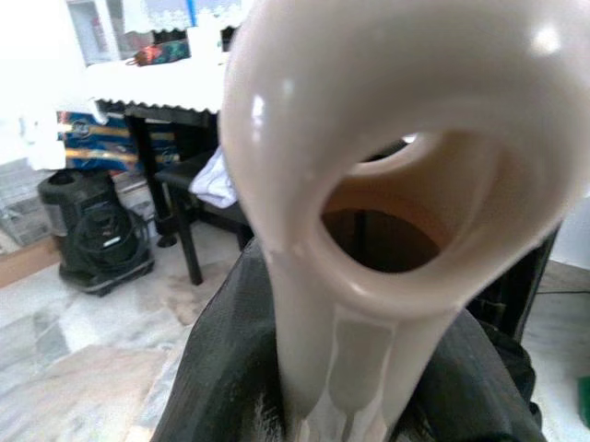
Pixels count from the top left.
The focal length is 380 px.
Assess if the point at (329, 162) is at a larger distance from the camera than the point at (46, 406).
No
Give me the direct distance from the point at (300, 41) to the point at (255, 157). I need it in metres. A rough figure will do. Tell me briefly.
Roughly 0.02 m.
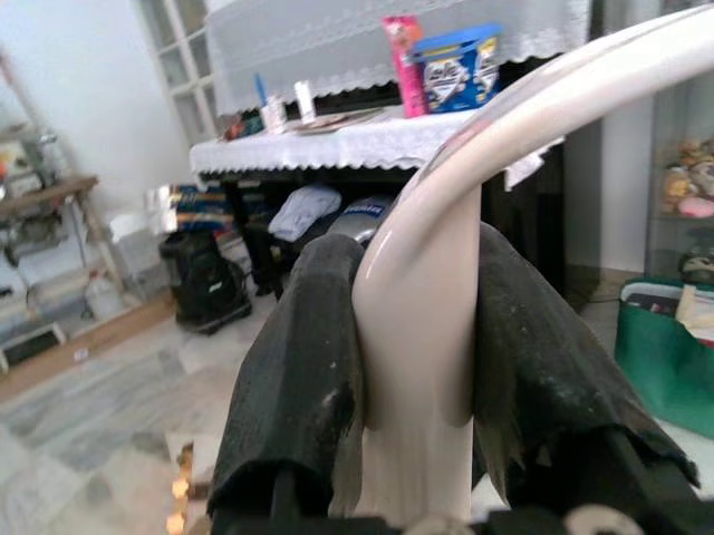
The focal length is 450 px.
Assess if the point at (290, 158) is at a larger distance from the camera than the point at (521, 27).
Yes
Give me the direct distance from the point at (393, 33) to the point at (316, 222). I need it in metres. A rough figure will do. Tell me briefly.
Roughly 0.59 m.
